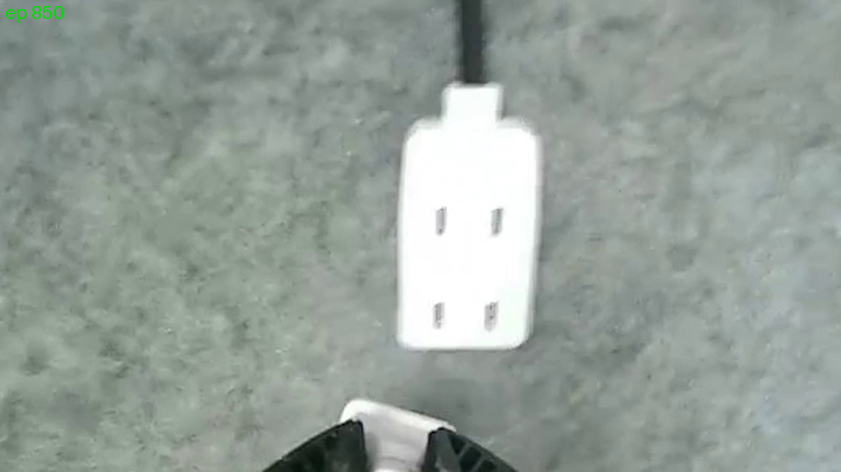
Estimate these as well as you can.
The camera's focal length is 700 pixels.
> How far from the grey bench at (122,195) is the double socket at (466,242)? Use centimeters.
7.8
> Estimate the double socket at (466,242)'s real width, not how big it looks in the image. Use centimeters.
3.0
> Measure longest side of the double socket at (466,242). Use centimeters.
5.7
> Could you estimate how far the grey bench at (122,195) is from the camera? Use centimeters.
15.8
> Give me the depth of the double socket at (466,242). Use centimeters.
15.1
